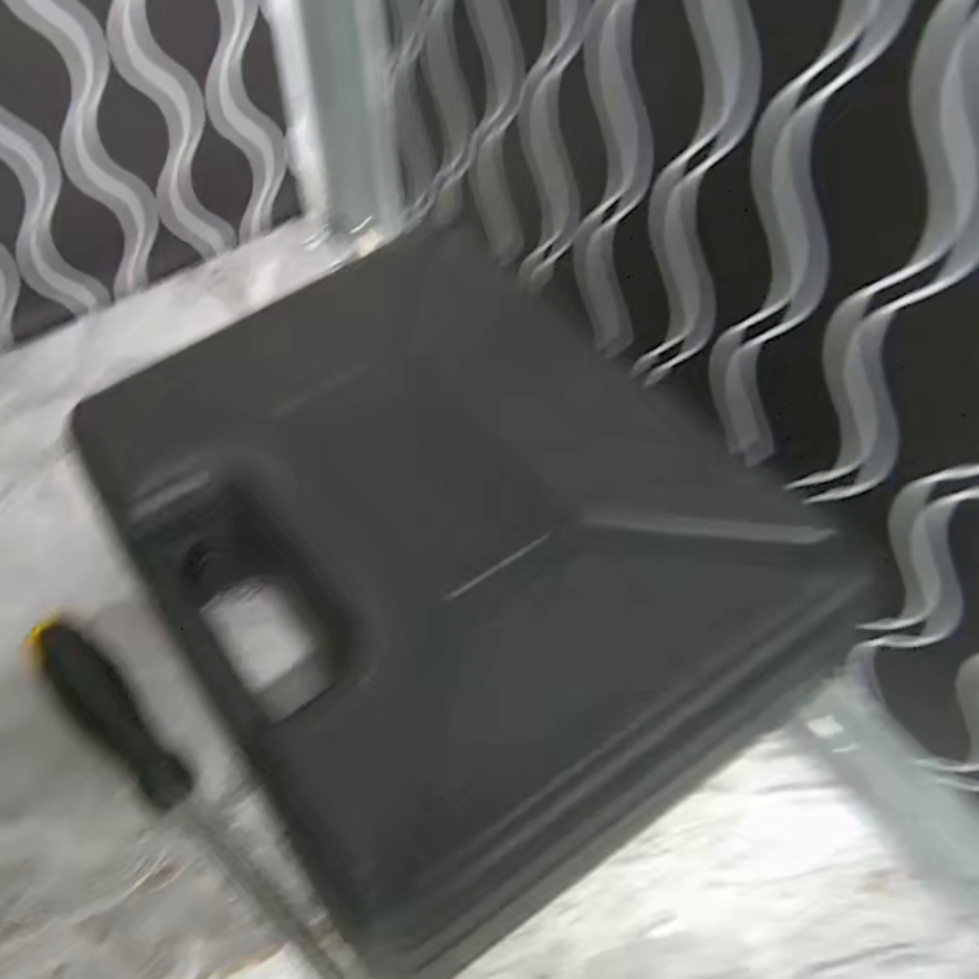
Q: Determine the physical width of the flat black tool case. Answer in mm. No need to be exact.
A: roughly 188 mm
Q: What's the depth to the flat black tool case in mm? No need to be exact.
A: roughly 268 mm
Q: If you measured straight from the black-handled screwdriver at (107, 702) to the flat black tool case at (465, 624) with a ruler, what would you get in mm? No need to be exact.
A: roughly 137 mm
